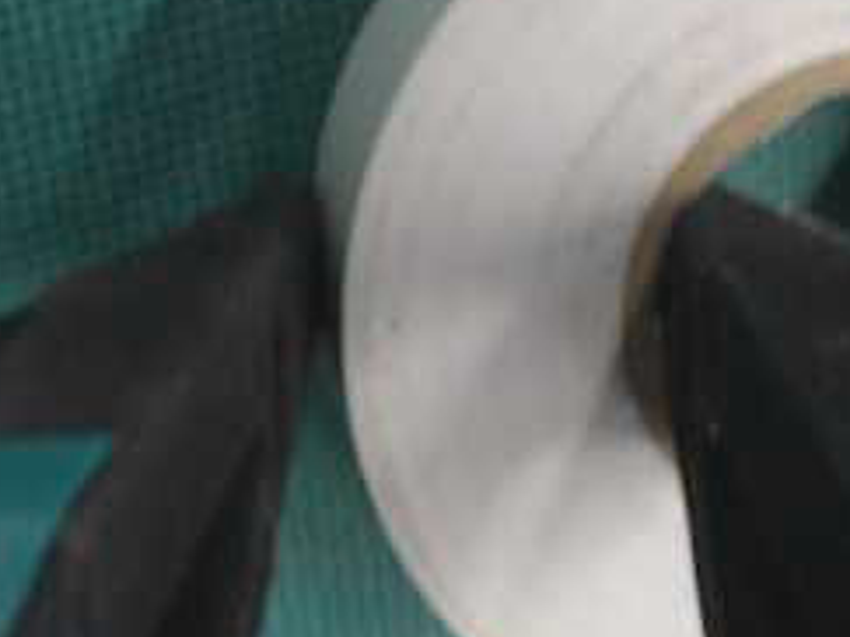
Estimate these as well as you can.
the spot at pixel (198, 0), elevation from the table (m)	0.00
